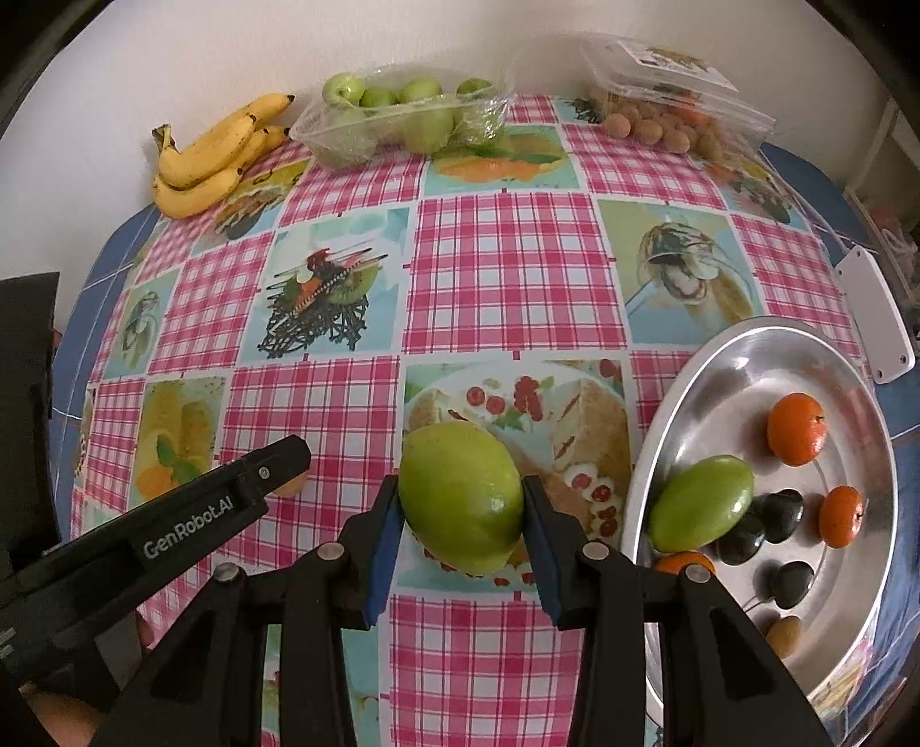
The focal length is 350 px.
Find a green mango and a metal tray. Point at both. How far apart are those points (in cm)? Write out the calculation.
Green mango: at (460, 497), depth ≈ 9.4 cm
Metal tray: at (742, 357), depth ≈ 14.0 cm
Gap across the image ≈ 15.5 cm
Depth gap = 14.0 − 9.4 = 4.6 cm
Distance = √(gap across the image² + depth gap²) = √(15.5² + 4.6²) = 16.2 cm
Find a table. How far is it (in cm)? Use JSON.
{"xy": [500, 276], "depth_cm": 19.7}
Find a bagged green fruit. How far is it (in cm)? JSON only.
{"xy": [402, 115], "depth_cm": 19.7}
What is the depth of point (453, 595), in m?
0.15
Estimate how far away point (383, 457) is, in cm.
17.3
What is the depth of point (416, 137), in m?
0.22
